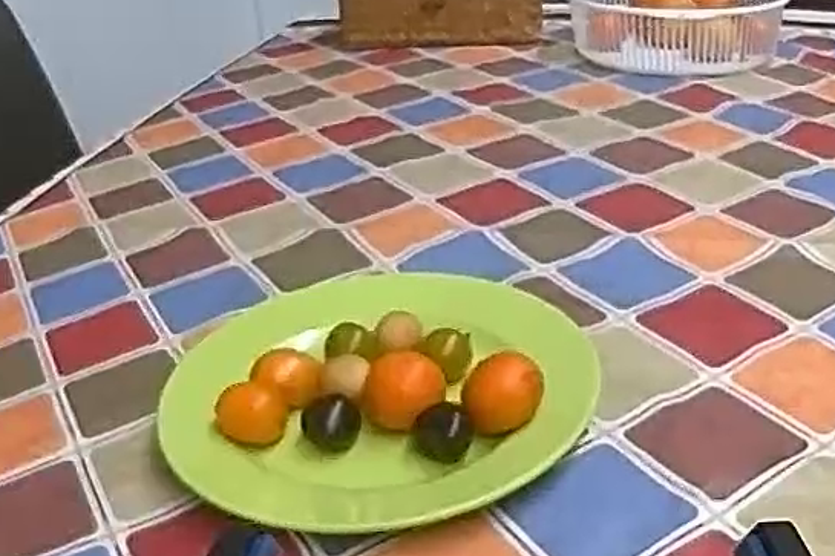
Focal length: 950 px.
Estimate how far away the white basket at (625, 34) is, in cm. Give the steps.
Physical span ≈ 22.8 cm
Edges: (572, 22), (780, 22)
Span in pixels = 780 - 572 = 208 px
Depth = focal length * physical span / span in pixels = 950 * 22.8 / 208 = 104.1 cm
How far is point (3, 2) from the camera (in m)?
1.236
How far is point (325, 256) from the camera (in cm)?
63.2
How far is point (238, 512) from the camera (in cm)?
37.7
